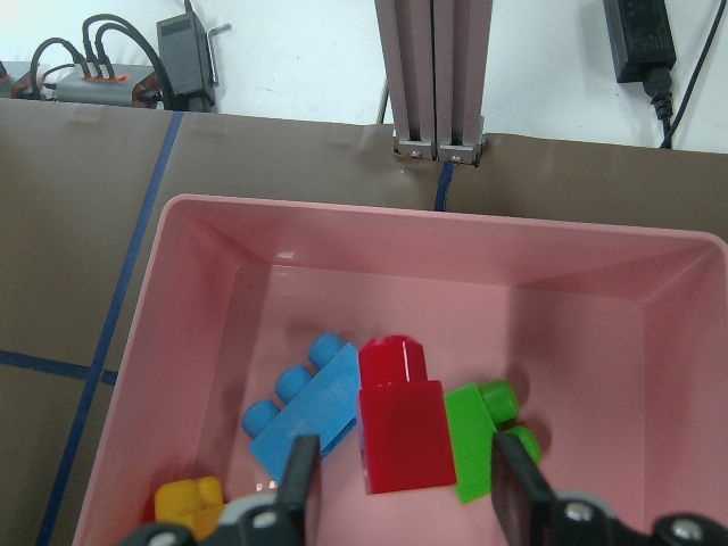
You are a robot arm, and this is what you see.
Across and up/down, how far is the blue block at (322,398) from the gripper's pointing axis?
4.1 centimeters left / 4.5 centimeters down
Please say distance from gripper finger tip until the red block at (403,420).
2.4 centimeters
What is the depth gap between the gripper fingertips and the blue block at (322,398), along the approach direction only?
18.2 centimeters
